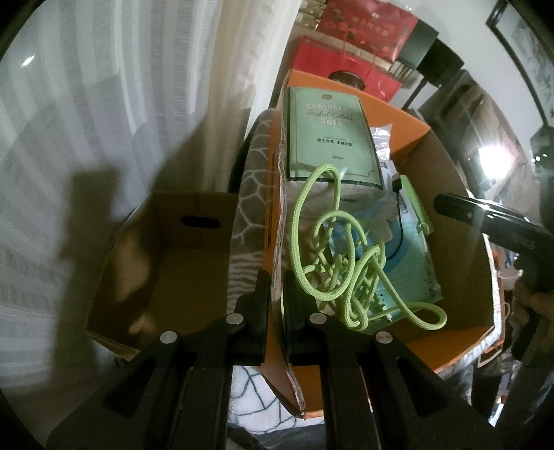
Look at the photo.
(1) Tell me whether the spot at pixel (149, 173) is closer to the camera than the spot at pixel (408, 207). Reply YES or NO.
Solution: NO
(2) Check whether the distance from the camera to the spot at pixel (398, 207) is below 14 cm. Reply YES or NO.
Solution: NO
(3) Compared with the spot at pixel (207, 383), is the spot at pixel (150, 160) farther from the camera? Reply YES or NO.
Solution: YES
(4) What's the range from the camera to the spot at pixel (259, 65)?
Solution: roughly 22.3 cm
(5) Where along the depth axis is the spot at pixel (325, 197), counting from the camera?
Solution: roughly 15.8 cm
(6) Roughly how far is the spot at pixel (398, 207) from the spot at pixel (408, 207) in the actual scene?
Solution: roughly 2.7 cm
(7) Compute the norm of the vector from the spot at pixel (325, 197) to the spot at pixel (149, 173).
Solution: roughly 29.5 cm
